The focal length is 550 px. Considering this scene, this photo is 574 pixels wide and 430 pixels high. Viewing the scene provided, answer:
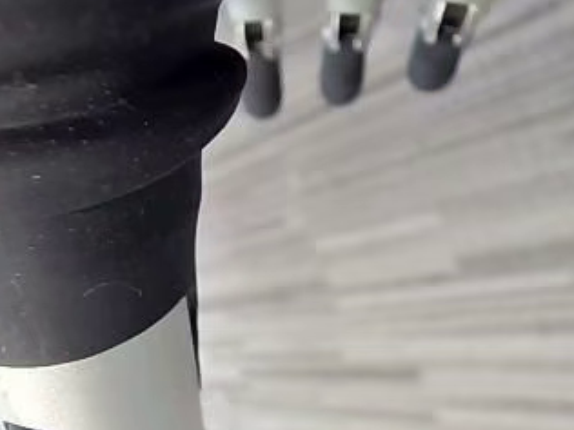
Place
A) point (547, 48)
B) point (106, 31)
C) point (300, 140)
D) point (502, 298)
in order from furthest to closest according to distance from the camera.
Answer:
point (300, 140) → point (502, 298) → point (547, 48) → point (106, 31)

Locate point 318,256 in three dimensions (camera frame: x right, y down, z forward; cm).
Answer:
(4.8, 6.4, 84.2)

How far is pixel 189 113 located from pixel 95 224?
17mm

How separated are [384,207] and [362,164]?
64 millimetres

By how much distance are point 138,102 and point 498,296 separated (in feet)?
2.171

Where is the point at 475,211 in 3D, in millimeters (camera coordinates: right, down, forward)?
(219, -4, 637)

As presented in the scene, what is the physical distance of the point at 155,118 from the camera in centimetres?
6.2

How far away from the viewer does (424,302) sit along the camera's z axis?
28.87 inches

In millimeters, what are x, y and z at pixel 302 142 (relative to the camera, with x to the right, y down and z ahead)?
(22, -103, 781)

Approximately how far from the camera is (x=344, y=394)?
908 millimetres

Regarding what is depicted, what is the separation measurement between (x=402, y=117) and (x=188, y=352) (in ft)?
1.991

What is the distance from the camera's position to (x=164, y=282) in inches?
3.00

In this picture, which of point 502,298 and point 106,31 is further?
point 502,298

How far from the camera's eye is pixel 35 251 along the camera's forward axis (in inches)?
2.55

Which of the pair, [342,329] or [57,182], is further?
[342,329]

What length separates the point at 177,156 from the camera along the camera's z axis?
0.217 ft

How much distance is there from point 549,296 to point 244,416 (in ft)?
2.366

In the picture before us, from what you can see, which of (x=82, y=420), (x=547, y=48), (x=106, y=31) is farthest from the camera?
(x=547, y=48)

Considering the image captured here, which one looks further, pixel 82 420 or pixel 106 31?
pixel 82 420

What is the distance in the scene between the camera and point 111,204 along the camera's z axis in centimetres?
6.5

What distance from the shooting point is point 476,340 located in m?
0.699

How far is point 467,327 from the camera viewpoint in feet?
2.300

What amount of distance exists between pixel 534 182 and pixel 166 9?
58.8 cm
